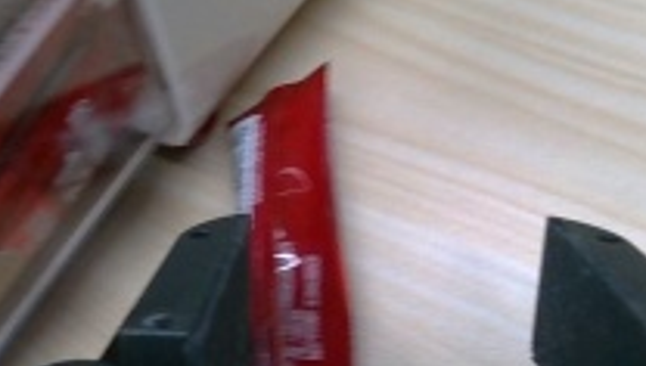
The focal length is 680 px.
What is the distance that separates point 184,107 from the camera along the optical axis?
0.127 metres

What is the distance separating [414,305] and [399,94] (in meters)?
0.056

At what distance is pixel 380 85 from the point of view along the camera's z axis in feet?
0.547

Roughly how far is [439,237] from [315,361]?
4.8 cm

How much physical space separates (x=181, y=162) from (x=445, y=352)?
0.237ft

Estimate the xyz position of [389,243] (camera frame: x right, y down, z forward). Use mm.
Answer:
(14, 13, 140)

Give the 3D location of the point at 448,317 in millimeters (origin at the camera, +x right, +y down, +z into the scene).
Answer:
(24, 26, 130)

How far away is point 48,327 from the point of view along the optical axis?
0.433 feet

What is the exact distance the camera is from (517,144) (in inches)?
6.07

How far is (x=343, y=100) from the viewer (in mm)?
164

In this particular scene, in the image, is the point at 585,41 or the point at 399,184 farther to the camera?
the point at 585,41

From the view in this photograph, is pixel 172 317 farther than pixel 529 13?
No

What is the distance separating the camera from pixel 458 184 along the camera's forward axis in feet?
0.487

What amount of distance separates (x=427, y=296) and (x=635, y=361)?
64mm

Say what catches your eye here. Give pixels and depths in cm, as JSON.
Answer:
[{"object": "single red stick packet", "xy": [299, 358], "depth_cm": 10.2}]

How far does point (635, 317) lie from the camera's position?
0.071m

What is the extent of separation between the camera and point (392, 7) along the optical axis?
183 millimetres

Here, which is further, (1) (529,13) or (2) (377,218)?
(1) (529,13)
